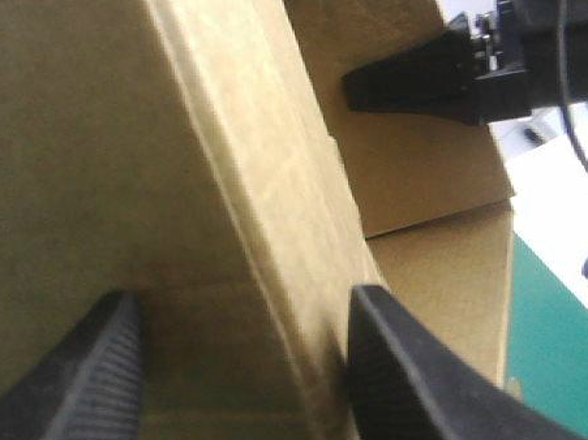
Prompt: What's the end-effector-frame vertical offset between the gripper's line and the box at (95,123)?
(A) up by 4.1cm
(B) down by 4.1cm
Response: (A) up by 4.1cm

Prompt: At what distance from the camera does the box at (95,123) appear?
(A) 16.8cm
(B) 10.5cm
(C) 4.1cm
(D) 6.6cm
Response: (B) 10.5cm

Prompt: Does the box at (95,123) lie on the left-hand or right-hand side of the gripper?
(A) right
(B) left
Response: (B) left

